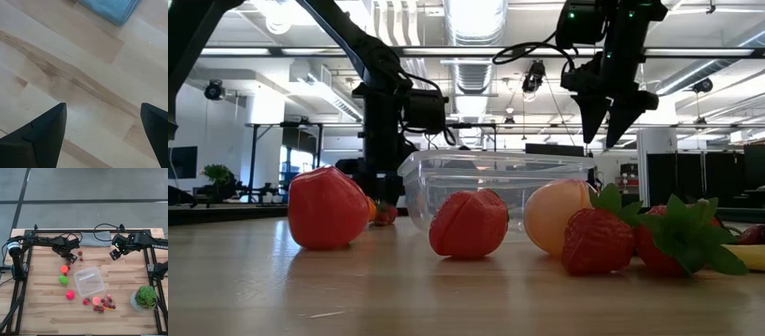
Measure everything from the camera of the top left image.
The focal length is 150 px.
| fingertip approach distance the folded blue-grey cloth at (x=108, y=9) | 14.8 cm |
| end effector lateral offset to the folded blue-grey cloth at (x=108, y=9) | Right 1.1 cm |
